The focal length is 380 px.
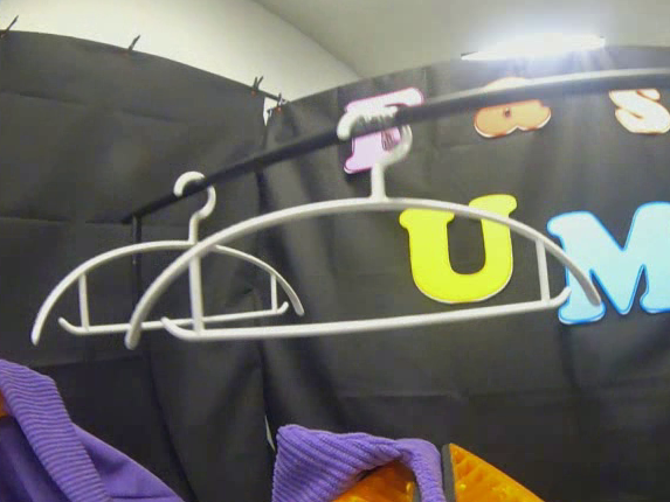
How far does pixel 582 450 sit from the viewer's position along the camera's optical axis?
0.566 m

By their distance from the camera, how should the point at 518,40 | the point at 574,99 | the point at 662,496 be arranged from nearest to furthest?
the point at 662,496, the point at 574,99, the point at 518,40

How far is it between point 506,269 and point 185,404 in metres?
0.913

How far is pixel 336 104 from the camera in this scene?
1.279m

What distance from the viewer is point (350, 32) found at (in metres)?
2.669

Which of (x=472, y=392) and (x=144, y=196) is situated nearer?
(x=472, y=392)

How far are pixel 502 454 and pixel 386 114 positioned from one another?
814mm

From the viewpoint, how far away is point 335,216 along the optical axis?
1.127 m

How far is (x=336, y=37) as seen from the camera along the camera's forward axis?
2.769 metres

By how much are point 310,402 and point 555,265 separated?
0.762m

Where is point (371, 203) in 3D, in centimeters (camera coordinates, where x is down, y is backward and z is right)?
(-3.8, -26.6, 2.5)

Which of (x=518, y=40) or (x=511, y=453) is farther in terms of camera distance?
(x=518, y=40)

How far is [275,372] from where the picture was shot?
105.8cm

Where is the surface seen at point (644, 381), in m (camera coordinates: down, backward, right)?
(0.314, -0.540, 0.634)

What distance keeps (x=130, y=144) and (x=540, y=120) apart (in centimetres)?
119.0

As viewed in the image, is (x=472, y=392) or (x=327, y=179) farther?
(x=327, y=179)

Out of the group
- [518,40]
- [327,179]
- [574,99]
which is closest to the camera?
[574,99]

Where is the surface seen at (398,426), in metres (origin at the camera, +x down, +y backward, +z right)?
(0.485, -0.811, 0.132)

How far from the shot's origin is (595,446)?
0.552m

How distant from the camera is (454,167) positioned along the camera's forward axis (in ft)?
3.224

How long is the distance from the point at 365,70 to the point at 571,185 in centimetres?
304.7

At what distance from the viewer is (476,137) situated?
0.981 meters

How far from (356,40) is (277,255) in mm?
2647
